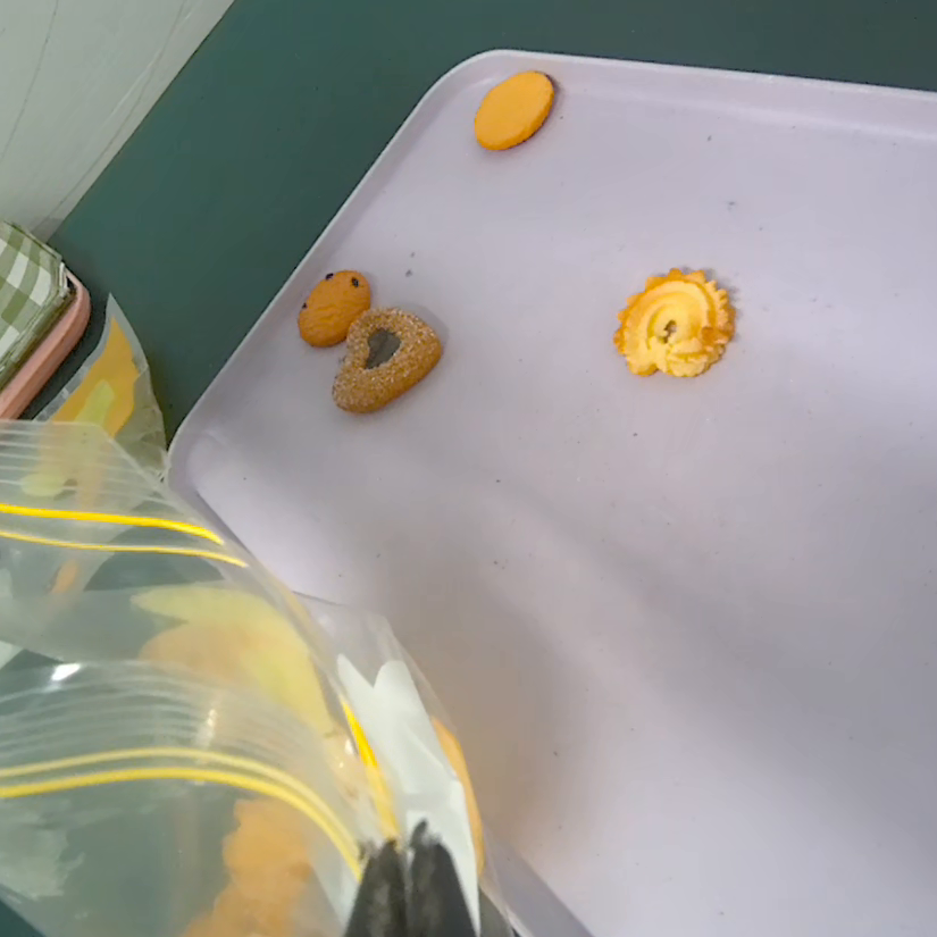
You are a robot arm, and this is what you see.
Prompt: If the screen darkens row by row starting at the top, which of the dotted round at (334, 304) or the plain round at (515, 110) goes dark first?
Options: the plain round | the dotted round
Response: the plain round

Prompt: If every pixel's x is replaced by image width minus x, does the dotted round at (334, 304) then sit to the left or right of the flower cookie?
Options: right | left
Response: right

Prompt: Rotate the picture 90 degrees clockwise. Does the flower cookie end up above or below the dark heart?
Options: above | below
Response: below

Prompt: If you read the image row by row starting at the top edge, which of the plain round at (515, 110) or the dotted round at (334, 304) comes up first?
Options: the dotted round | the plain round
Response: the plain round

